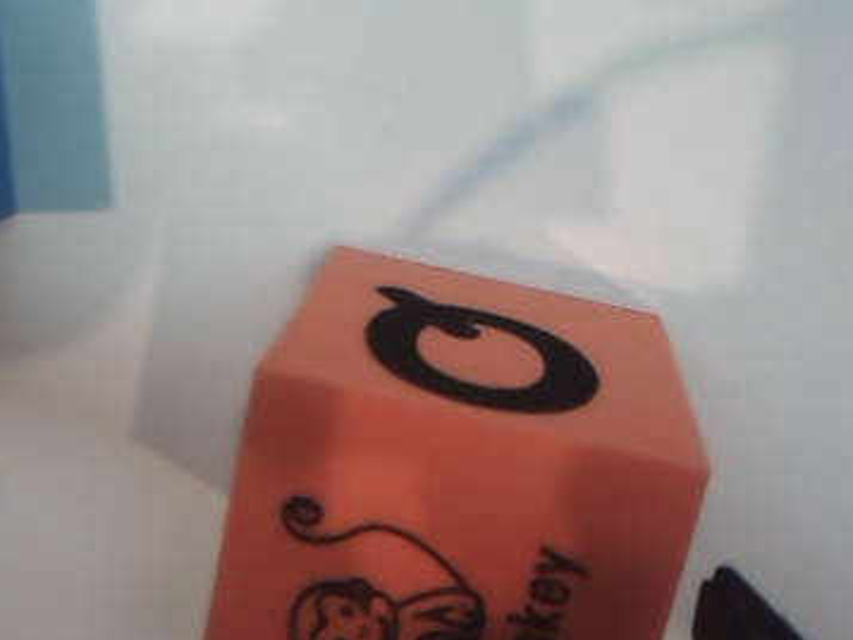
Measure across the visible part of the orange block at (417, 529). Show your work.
Actual size ≈ 4.9 cm
Edge pixels: (233, 493), (676, 582)
Apparent size = √((676 − 233)² + (582 − 493)²) = 452 px
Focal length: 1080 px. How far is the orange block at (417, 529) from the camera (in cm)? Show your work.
Distance from the camera = focal length × actual size ÷ apparent size = 1080 × 4.9 ÷ 452 = 11.7 cm
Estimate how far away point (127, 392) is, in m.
0.177
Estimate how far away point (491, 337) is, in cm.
14.1
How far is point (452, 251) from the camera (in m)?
0.165
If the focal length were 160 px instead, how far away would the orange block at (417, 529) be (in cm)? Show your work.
Distance from the camera = focal length × actual size ÷ apparent size = 160 × 4.9 ÷ 452 = 1.7 cm
